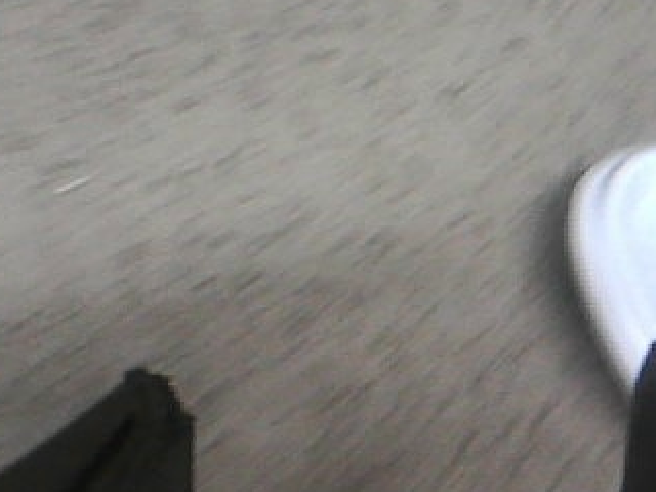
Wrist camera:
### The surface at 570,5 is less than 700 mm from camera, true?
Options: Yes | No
Yes

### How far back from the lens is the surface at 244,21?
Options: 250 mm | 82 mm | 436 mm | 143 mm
250 mm

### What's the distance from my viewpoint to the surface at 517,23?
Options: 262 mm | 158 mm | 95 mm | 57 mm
262 mm

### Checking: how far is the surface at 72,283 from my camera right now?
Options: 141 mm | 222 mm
222 mm

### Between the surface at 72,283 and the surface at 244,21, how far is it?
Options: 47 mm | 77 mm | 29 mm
77 mm

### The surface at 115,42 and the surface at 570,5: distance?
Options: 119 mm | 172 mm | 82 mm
119 mm

